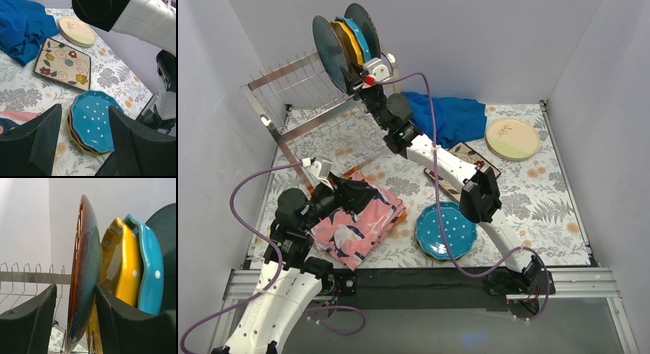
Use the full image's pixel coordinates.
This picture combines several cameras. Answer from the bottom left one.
Q1. Is the dish rack at (x=14, y=276) rightward of where the gripper currently is?
A1. no

Q2. Still short of the dish rack at (x=14, y=276) after the jaws advance 9 centimetres straight ahead?
A2. yes

